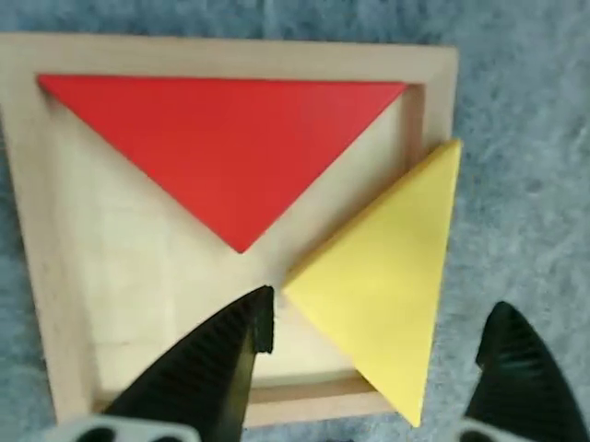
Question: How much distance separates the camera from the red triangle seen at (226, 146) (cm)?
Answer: about 11.5 cm

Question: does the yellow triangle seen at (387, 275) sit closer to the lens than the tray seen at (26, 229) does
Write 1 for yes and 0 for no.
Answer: 0

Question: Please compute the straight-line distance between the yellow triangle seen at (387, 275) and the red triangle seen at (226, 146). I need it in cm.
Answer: about 6.5 cm

